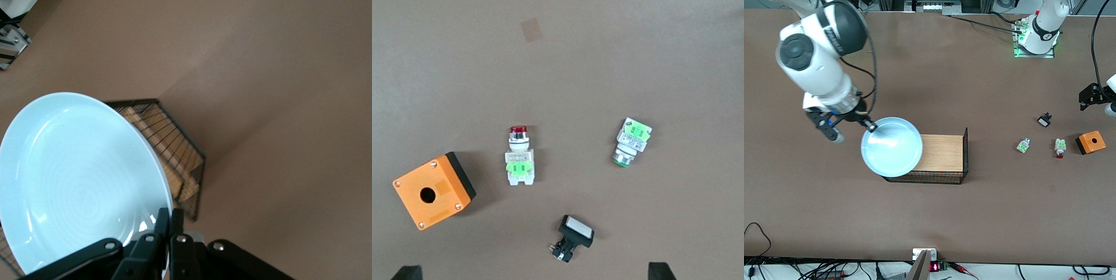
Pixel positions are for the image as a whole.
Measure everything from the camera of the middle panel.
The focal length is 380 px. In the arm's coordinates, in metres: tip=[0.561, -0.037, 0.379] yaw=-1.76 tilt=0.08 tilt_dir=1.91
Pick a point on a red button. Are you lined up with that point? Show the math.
Red button: pixel (517, 159)
Spot straight below the gripper: (573, 137)
Offset right in the image: about -0.077 m
Offset up in the image: about -0.026 m
Image right, in the arm's axes = (cos(yaw), sin(yaw)) = (cos(-1.76), sin(-1.76)) = (-0.188, -0.982)
Image up, in the arm's axes = (-sin(yaw), cos(yaw)) = (0.982, -0.188)
Move = offset right * image right + offset up * image up = -0.077 * (-0.188, -0.982) + (-0.026) * (0.982, -0.188) = (-0.011, 0.081) m
New position = tip + move = (0.561, -0.037) + (-0.011, 0.081) = (0.550, 0.044) m
Length of the move = sqrt((-0.011)^2 + 0.081^2) = 0.082 m
Lined up (within 0.02 m)? 0.082 >= 0.02, so no
